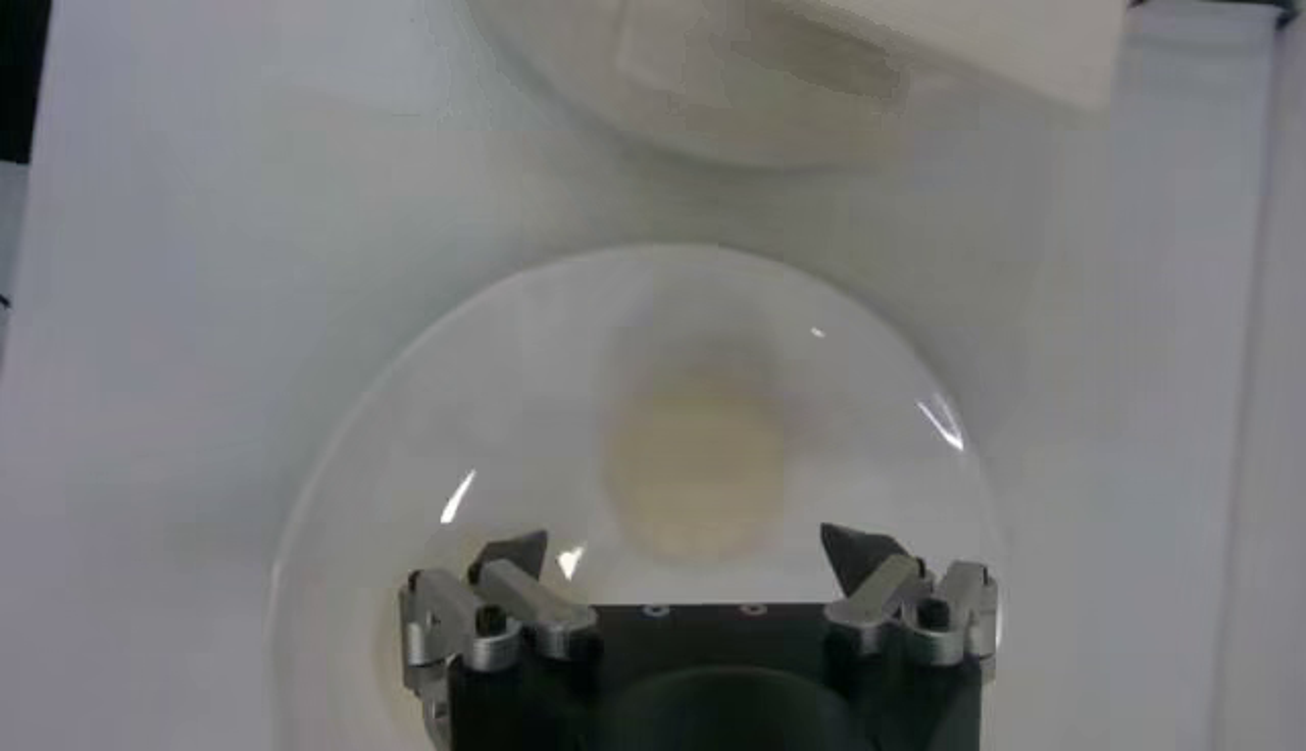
will need to grip the baozi, how wide is it
Answer in inches. Answer in a sentence.

I'd put it at 3.1 inches.

